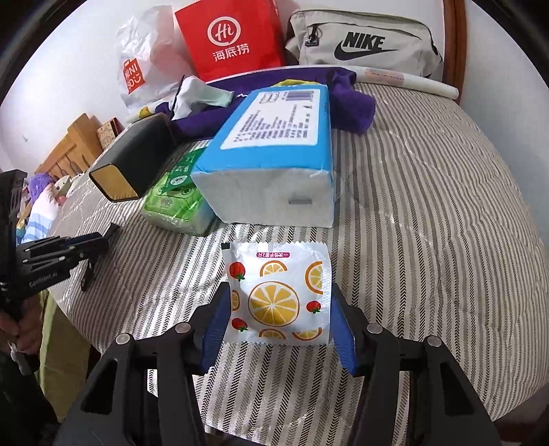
camera range to the spot at (x=378, y=283): 124 millimeters
camera range to the spot at (x=225, y=289): 106 millimeters
camera range to the spot at (x=153, y=280): 154 millimeters
